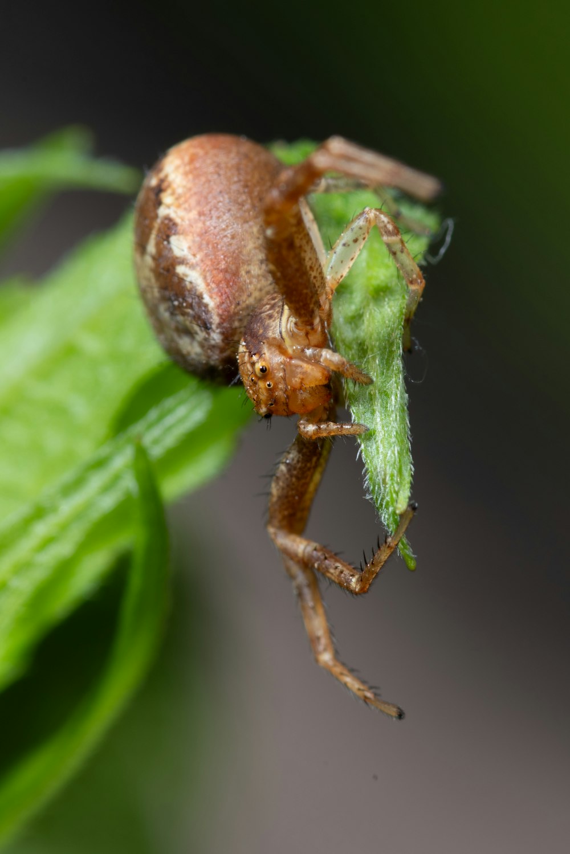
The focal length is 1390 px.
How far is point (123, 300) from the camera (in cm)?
3.4
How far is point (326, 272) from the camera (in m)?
0.030
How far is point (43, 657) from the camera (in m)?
0.034
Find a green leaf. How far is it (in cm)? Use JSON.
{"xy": [374, 338], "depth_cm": 2.8}
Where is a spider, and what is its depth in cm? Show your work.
Pixel: (272, 318)
Edge pixels: (233, 138), (366, 702)
Apparent size = √((366 − 233)² + (702 − 138)²) = 579 px
Real size ≈ 1.3 cm
Distance from the camera = focal length × real size ÷ apparent size = 1390 × 1.3 ÷ 579 = 3.1 cm
